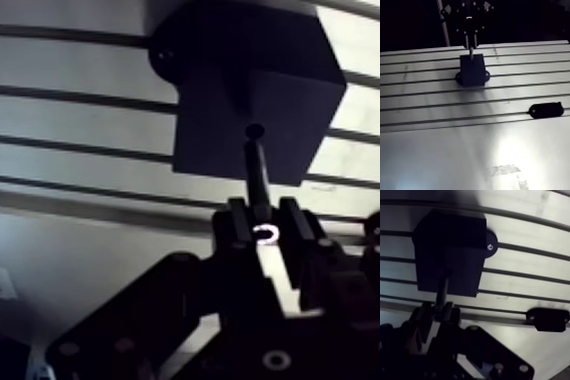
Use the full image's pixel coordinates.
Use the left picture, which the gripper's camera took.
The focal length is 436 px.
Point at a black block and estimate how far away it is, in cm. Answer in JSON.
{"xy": [251, 78], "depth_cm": 19.1}
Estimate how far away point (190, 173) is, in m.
0.237
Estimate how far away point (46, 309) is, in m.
0.529
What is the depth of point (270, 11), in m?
0.230
